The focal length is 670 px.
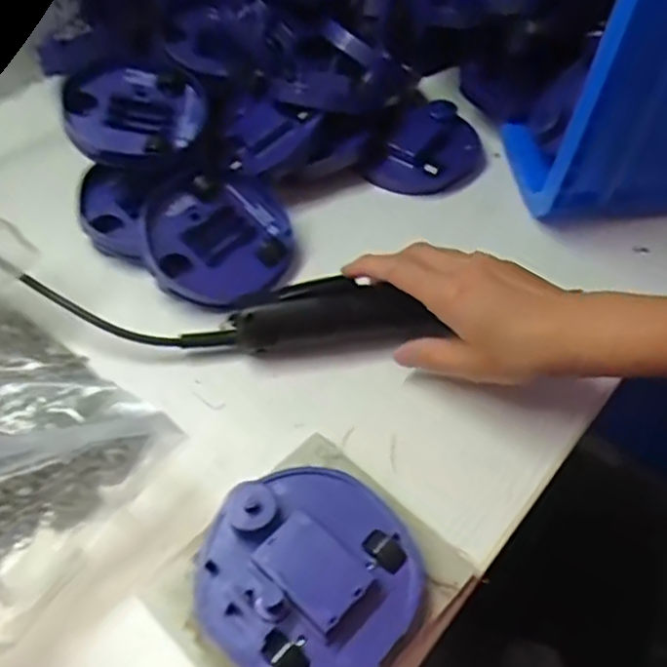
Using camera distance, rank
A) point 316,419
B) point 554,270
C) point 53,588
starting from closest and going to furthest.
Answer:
point 53,588 → point 316,419 → point 554,270

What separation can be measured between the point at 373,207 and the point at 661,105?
0.255 metres

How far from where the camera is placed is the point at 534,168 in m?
0.532

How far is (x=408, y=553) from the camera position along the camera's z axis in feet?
1.131

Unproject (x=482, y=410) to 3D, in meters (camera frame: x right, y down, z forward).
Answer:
(0.095, 0.049, 0.424)

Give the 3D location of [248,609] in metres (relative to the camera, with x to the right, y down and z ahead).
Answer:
(-0.041, 0.134, 0.323)

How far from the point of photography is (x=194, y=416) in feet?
1.396

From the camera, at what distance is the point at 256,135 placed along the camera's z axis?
522mm

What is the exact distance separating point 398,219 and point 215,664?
0.376 metres

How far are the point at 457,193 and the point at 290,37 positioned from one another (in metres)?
0.203

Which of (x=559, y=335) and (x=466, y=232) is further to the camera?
(x=466, y=232)

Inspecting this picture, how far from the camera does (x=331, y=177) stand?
0.562 metres

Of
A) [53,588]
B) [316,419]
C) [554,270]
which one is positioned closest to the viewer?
[53,588]

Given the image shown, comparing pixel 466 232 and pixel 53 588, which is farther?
pixel 466 232

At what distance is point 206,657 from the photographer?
324 millimetres

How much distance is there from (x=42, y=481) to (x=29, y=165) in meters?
0.244

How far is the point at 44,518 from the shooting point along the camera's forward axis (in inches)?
14.80

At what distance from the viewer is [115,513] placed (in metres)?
0.384

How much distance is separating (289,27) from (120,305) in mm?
299

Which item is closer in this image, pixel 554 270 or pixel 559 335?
pixel 559 335

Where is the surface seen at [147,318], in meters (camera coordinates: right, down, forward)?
(-0.126, -0.010, 0.450)

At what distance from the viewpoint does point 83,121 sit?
0.512 metres

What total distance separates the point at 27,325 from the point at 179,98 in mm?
222
